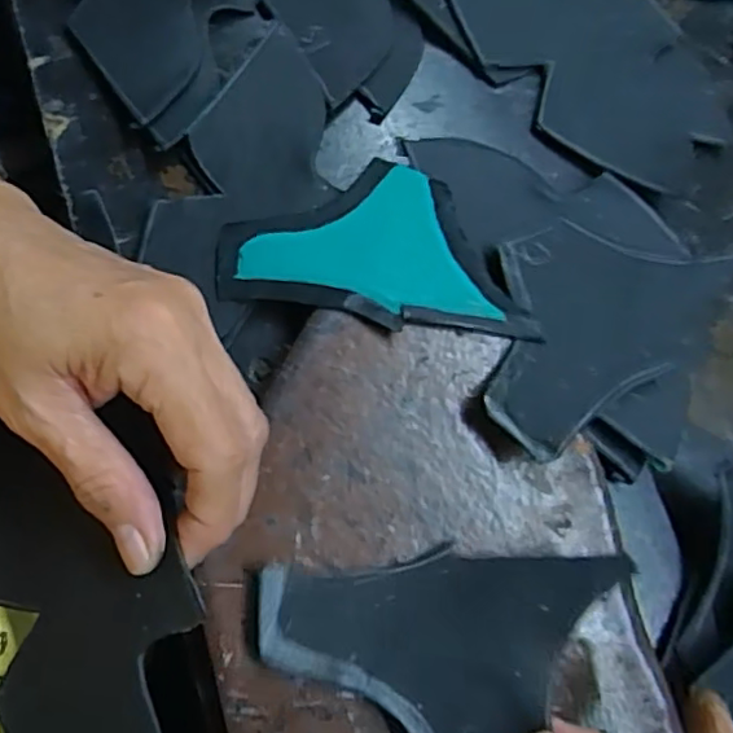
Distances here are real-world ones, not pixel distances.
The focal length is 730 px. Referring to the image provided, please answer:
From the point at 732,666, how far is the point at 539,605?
91mm

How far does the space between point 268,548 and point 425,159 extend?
194mm

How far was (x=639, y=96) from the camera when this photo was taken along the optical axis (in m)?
0.384

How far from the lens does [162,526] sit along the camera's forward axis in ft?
0.707

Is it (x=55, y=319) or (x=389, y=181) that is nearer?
(x=55, y=319)

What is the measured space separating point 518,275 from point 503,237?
0.019 metres

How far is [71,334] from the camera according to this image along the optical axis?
7.68 inches

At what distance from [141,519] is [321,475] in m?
0.110

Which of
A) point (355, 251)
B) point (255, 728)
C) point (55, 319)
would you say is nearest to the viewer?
point (55, 319)

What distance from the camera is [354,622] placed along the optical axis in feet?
0.986

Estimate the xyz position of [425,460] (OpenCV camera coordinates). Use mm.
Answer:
(22, 39, 324)

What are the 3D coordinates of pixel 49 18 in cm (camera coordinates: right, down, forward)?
(-16.1, -17.8, 33.8)

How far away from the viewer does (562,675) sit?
0.325 metres

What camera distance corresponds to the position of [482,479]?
32.7 centimetres

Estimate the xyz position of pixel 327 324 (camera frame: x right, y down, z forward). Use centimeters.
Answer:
(-2.0, -1.9, 32.4)

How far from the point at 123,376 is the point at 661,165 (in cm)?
29.1

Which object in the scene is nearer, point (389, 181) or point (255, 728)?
point (255, 728)

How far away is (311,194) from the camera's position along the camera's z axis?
1.120ft

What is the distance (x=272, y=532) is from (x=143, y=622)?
0.097 meters

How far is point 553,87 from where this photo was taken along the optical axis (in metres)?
0.380

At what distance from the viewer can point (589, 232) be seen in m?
0.363

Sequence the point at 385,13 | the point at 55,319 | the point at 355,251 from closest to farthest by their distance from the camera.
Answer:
the point at 55,319 → the point at 355,251 → the point at 385,13

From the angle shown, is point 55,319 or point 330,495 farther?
point 330,495
